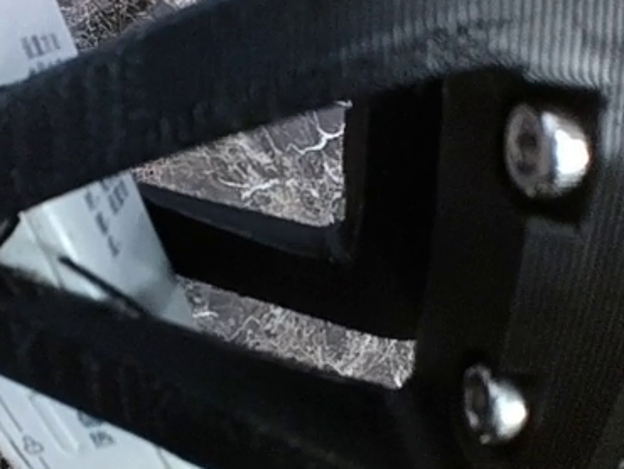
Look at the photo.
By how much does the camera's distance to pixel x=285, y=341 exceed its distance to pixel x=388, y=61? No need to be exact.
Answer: ~11 inches
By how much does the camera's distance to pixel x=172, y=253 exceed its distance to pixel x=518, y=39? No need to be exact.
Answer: ~2 inches
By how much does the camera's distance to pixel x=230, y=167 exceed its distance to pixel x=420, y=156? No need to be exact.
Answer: ~10 inches
